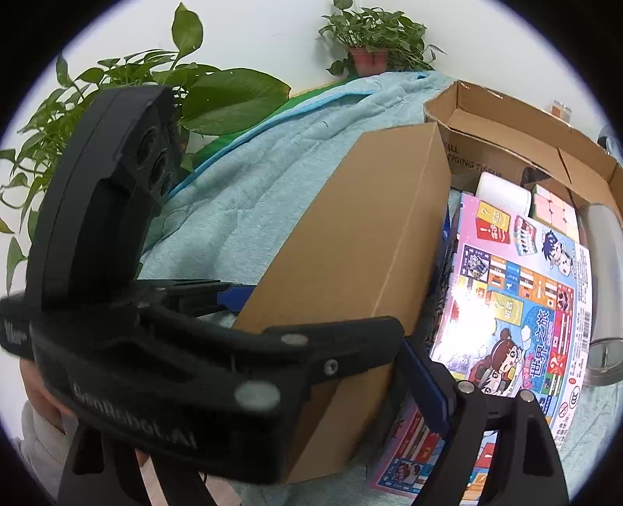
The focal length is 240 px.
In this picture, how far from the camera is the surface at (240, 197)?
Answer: About 263 mm.
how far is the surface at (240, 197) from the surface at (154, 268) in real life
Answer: They're about 127 mm apart.
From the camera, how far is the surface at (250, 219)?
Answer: The surface at (250, 219) sits about 248 mm away.
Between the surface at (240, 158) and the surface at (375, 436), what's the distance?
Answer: Best guess: 345 mm.
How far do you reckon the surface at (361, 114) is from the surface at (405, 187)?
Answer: That's roughly 333 mm.
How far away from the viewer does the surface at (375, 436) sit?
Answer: Around 111 mm.
